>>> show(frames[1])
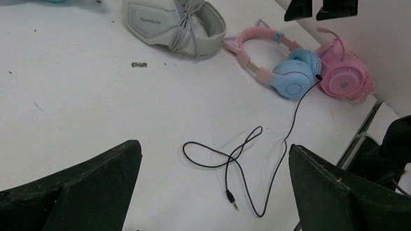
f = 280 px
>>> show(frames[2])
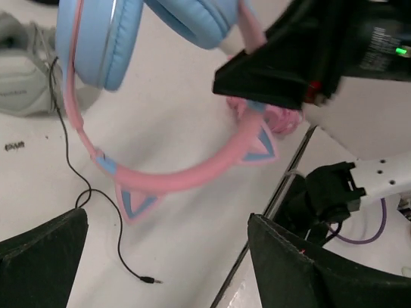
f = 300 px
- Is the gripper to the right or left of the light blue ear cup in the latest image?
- right
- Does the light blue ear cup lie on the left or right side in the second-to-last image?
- right
